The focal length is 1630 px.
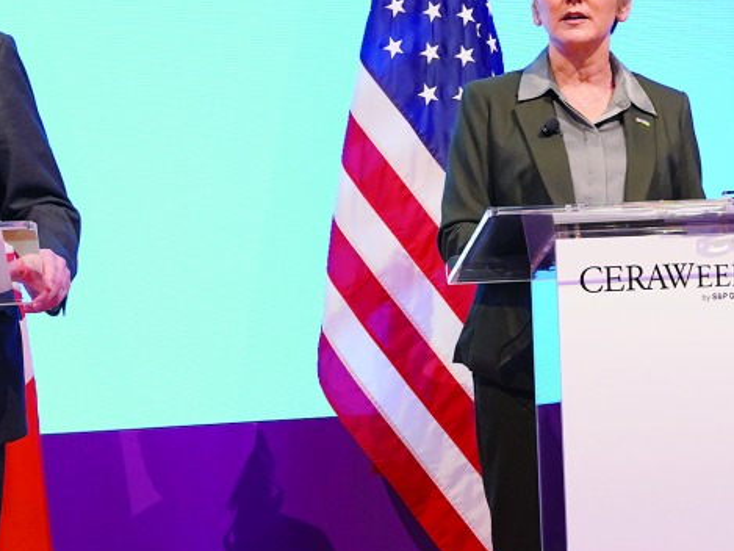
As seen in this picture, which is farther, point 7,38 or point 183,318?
point 183,318

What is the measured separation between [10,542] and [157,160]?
1023mm

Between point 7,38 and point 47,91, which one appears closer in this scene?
point 7,38

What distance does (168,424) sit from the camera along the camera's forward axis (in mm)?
4237

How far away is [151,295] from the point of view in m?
4.22

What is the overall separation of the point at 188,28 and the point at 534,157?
1.54 metres

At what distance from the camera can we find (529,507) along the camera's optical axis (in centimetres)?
294

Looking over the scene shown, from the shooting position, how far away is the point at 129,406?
4.23 metres

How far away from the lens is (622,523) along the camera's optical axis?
7.92 feet

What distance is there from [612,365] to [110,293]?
2052mm

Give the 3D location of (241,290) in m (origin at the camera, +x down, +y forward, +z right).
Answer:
(0.04, 4.26, -0.32)

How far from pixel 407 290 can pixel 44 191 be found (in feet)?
3.95

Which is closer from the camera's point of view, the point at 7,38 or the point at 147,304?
the point at 7,38

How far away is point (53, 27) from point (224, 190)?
59 centimetres

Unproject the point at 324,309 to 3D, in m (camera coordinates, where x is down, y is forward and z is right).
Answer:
(0.08, 3.96, -0.10)

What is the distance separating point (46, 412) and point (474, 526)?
44.4 inches

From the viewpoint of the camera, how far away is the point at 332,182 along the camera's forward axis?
4.30 m

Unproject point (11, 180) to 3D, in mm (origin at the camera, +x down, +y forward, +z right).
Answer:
(-167, 2931, -620)

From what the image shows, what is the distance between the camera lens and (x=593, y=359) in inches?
95.0

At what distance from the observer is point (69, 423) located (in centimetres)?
421

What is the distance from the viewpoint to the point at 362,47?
4.00 m
